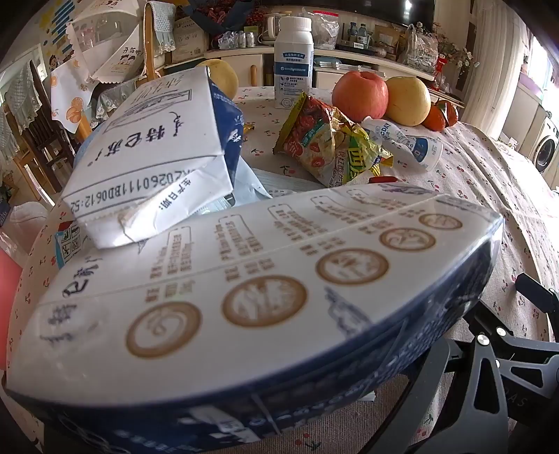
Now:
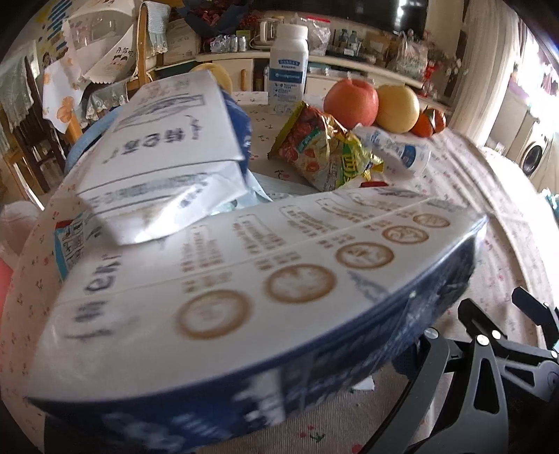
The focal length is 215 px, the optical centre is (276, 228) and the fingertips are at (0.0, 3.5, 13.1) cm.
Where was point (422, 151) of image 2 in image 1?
[434, 144]
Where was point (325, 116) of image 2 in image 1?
[329, 108]
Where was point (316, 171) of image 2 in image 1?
[322, 166]
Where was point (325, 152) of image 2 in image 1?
[330, 146]
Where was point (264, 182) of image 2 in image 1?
[266, 178]
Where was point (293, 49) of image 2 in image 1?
[298, 41]
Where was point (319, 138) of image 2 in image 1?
[323, 132]
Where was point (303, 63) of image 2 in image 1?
[309, 55]
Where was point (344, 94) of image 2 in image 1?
[352, 86]
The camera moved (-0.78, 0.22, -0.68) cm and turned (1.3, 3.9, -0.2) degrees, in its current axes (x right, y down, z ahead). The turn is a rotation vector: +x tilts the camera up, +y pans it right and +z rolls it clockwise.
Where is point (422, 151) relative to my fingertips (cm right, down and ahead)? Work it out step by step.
Same point in image 1: (434, 144)
Lens distortion: too large to triangulate
Depth ≈ 17.9 cm
Right of the camera ≈ 15.6 cm
Down from the camera ≈ -8.2 cm
Offset = (right, down, depth) - fingertips = (15.6, -8.2, 17.9) - (0.0, 3.5, 13.1) = (15.6, -11.7, 4.8) cm
Between the fingers? no
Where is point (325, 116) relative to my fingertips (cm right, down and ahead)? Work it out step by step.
Same point in image 1: (329, 108)
Lens distortion: too large to triangulate
Depth ≈ 13.6 cm
Right of the camera ≈ 3.5 cm
Down from the camera ≈ -8.0 cm
Offset = (right, down, depth) - fingertips = (3.5, -8.0, 13.6) - (0.0, 3.5, 13.1) = (3.5, -11.5, 0.5) cm
Between the fingers? no
